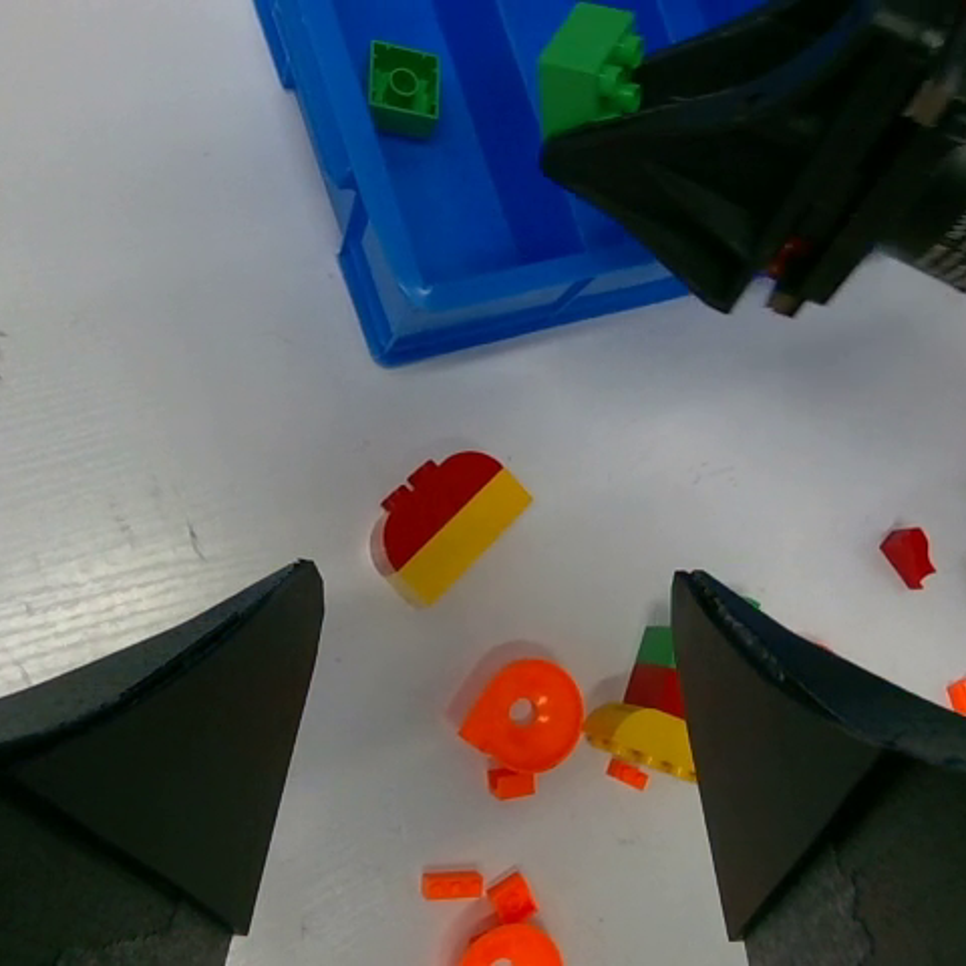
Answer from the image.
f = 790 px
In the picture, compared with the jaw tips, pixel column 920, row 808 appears lower.
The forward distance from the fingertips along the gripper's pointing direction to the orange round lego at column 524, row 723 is 5.8 cm.
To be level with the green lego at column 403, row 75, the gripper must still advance 28.8 cm.
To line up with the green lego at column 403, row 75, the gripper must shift left.
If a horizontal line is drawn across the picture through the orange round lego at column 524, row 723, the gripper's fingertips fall above it.
